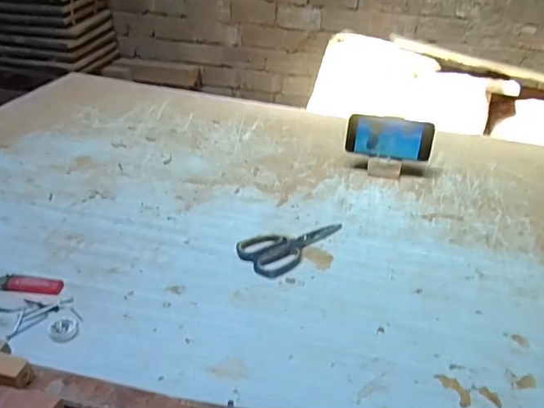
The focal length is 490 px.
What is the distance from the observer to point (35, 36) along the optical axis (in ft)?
6.134

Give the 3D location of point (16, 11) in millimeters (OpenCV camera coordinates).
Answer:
(-910, -680, 1834)

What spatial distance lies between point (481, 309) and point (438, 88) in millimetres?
1368

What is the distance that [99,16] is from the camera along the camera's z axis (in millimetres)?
2044

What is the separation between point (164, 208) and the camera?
821 mm

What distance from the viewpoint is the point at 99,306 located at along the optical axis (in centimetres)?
61.6

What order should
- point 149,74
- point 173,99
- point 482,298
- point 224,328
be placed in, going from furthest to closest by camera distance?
point 149,74 > point 173,99 > point 482,298 > point 224,328

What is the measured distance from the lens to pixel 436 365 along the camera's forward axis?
554mm

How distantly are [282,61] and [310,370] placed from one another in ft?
5.757

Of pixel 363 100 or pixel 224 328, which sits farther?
pixel 363 100

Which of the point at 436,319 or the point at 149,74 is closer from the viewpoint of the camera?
the point at 436,319

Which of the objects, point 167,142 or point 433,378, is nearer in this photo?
point 433,378

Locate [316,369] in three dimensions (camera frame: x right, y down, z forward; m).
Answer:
(0.051, 0.190, 0.540)

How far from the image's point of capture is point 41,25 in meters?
1.838

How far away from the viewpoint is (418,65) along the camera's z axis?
1.819 metres

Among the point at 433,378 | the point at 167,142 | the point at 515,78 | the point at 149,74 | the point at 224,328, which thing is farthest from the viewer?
the point at 149,74

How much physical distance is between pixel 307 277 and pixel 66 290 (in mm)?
321

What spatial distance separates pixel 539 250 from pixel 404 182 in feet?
0.899

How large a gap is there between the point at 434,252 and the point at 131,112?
0.760 metres

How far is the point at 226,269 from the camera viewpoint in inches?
27.00

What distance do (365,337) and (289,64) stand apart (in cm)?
169.3

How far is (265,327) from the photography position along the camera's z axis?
0.595 metres

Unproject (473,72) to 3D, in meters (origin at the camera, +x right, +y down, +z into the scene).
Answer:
(0.732, -0.473, 1.794)
